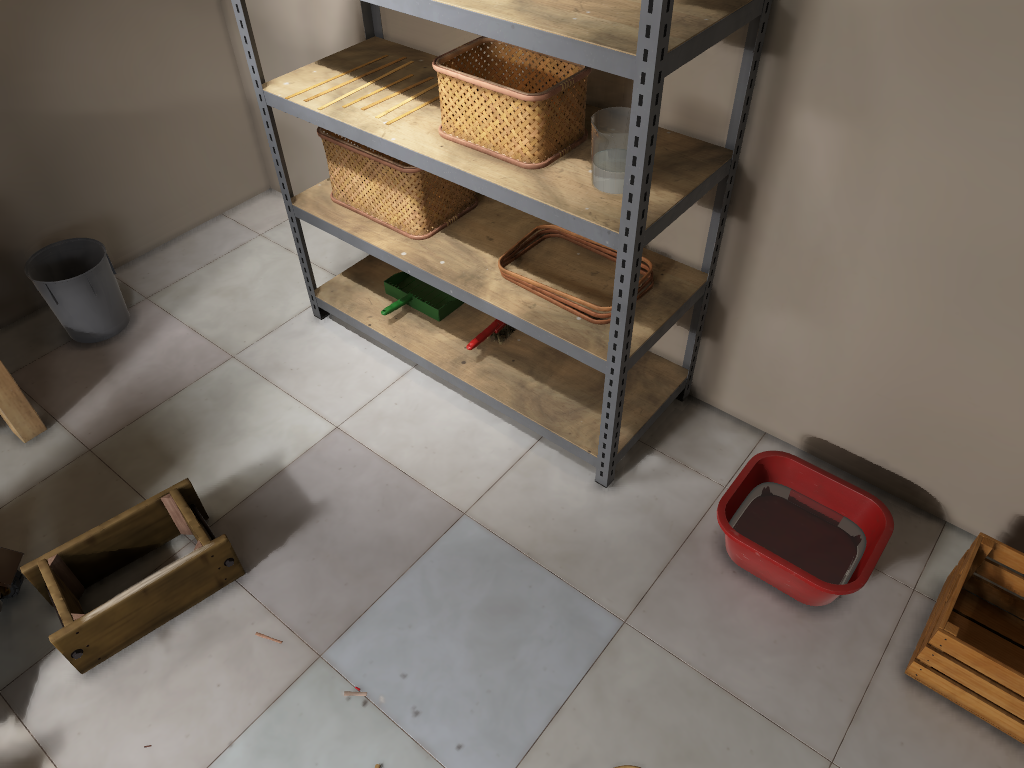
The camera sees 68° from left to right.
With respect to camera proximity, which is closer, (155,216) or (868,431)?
(868,431)

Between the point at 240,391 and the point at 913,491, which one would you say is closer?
the point at 913,491

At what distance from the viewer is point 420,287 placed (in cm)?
252.4

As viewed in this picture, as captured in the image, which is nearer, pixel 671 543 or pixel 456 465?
pixel 671 543

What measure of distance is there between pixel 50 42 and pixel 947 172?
2.499m

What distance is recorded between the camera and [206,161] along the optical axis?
9.542 ft

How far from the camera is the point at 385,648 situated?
173.5cm

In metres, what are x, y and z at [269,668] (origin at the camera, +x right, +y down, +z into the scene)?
(-0.548, 0.643, 1.706)

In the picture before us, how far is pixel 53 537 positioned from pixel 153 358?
2.246ft

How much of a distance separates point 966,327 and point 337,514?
5.127 ft

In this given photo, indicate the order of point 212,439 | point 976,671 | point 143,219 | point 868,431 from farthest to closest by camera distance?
point 143,219 → point 212,439 → point 868,431 → point 976,671

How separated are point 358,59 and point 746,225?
1182 mm

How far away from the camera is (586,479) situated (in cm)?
207.1

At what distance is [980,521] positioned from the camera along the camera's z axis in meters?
1.888

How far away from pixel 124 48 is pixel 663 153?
1.888 metres

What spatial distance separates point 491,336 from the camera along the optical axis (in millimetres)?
2348

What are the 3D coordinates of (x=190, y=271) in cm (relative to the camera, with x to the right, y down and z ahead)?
(-118.6, -41.5, 278.7)

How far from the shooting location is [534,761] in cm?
155.6

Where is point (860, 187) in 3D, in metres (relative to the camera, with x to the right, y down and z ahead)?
(0.740, -0.417, 1.604)

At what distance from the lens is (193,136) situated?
282.1 cm

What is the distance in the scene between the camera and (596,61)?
51.68 inches

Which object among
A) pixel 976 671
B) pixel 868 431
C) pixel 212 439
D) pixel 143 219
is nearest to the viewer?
pixel 976 671

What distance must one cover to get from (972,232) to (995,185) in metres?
0.105
